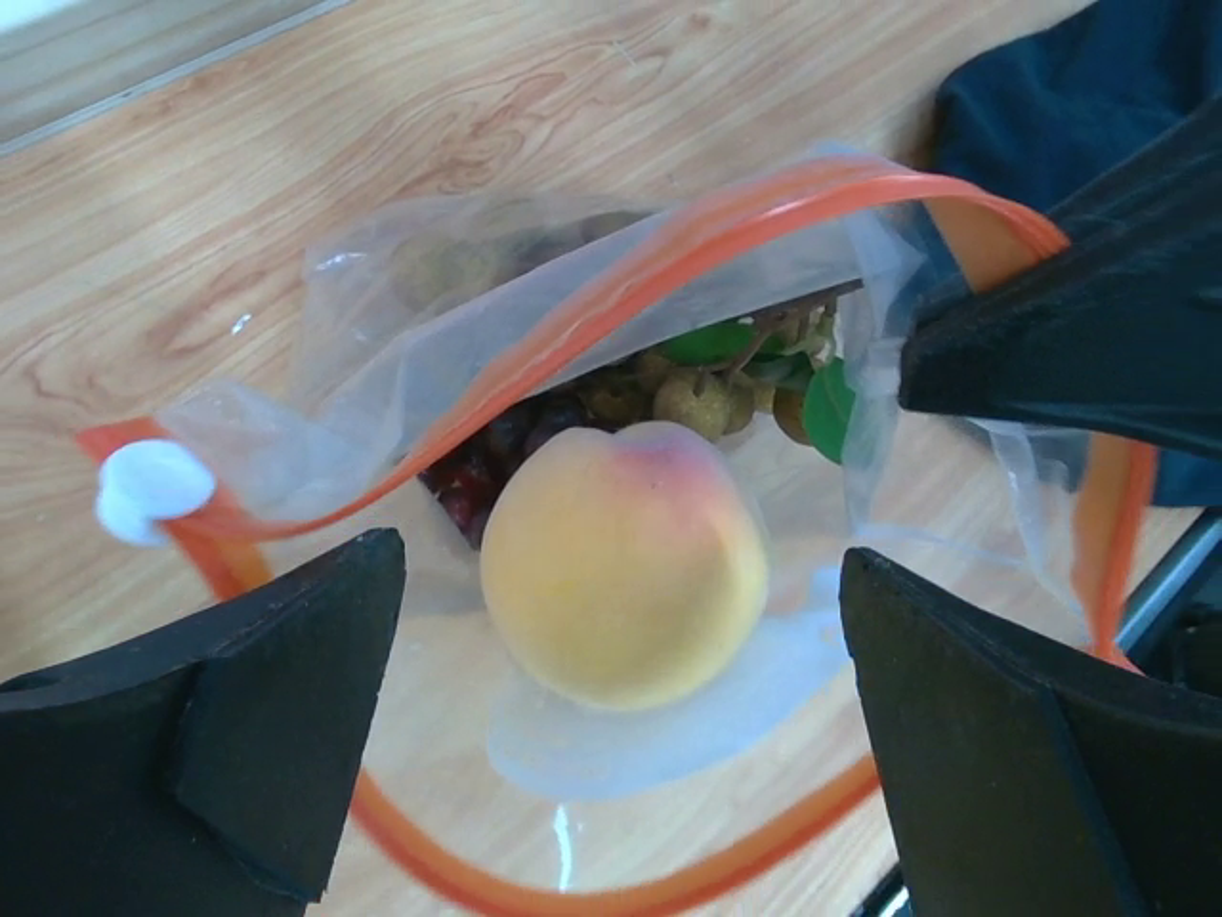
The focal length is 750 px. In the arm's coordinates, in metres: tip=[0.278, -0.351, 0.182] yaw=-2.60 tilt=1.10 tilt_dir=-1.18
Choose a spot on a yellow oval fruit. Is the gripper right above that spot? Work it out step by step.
Yellow oval fruit: at (625, 545)
Going straight down, the gripper lands at: (587, 566)
Offset right in the image ≈ 0.008 m
Offset up in the image ≈ 0.005 m
Image right, in the arm's axes = (cos(yaw), sin(yaw)) = (cos(-2.60), sin(-2.60)) = (-0.857, -0.516)
Image up, in the arm's axes = (-sin(yaw), cos(yaw)) = (0.516, -0.857)
Move = offset right × image right + offset up × image up = 0.008 × (-0.857, -0.516) + 0.005 × (0.516, -0.857) = (-0.004, -0.008) m
Target = tip + move = (0.278, -0.351) + (-0.004, -0.008) = (0.274, -0.359) m
Length of the move = √((-0.004)² + (-0.008)²) = 0.009 m
Lined up (within 0.02 m)? 0.009 < 0.02, so yes
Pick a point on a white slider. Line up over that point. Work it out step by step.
White slider: at (149, 482)
Going straight down, the gripper lands at: (587, 566)
Offset right in the image ≈ -0.082 m
Offset up in the image ≈ 0.007 m
Image right, in the arm's axes = (cos(yaw), sin(yaw)) = (cos(-2.60), sin(-2.60)) = (-0.857, -0.516)
Image up, in the arm's axes = (-sin(yaw), cos(yaw)) = (0.516, -0.857)
Move = offset right × image right + offset up × image up = -0.082 × (-0.857, -0.516) + 0.007 × (0.516, -0.857) = (0.074, 0.036) m
Target = tip + move = (0.278, -0.351) + (0.074, 0.036) = (0.352, -0.315) m
Length of the move = √(0.074² + 0.036²) = 0.082 m
Lined up before the move (within 0.02 m)? 0.082 ≥ 0.02, so no
